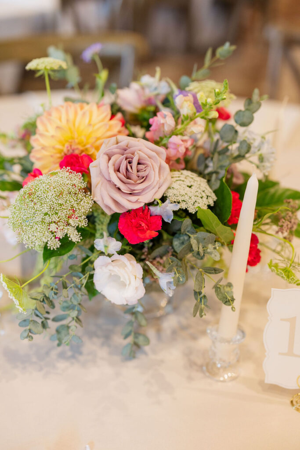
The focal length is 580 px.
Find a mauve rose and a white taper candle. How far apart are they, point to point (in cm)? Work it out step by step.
Mauve rose: at (128, 173), depth ~ 66.8 cm
White taper candle: at (240, 259), depth ~ 68.6 cm
Difference in the image plane ~ 16.5 cm
Depth difference = 68.6 - 66.8 = 1.8 cm
Total distance = sqrt(difference in the image plane**2 + depth difference**2) = sqrt(16.5**2 + 1.8**2) = 16.6 cm
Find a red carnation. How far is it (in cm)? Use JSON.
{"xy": [139, 225], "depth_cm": 66.1}
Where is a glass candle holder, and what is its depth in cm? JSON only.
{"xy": [223, 356], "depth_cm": 74.9}
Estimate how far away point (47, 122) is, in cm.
75.9
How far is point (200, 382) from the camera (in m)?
0.744
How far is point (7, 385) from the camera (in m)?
0.731
